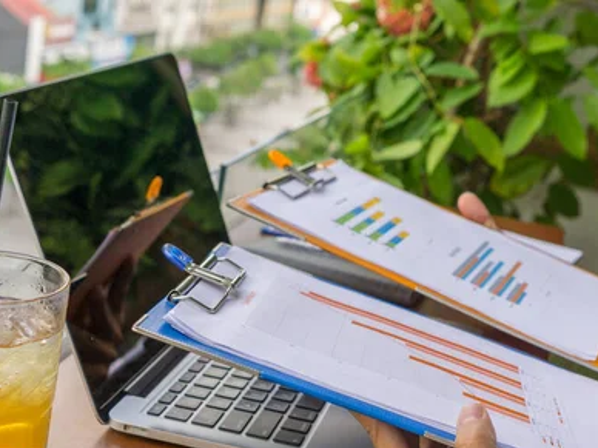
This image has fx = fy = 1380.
<question>Do you think the blue clipboard @ 406,424 or the laptop keyboard is closer to the camera?</question>
<answer>the blue clipboard</answer>
